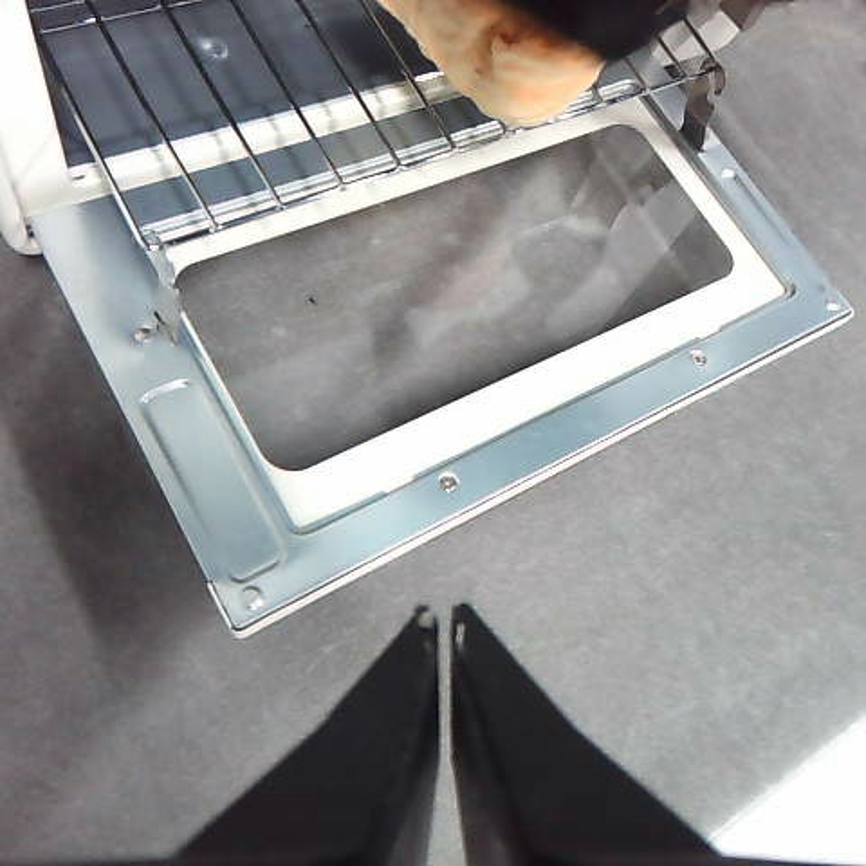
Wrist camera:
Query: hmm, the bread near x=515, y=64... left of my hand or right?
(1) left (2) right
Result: (2) right
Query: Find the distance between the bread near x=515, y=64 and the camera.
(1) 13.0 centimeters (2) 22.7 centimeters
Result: (2) 22.7 centimeters
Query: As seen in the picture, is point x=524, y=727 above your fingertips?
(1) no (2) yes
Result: (1) no
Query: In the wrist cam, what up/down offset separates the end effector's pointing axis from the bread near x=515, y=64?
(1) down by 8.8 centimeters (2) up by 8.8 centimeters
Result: (2) up by 8.8 centimeters
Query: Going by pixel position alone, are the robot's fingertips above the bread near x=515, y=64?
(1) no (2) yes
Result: (1) no
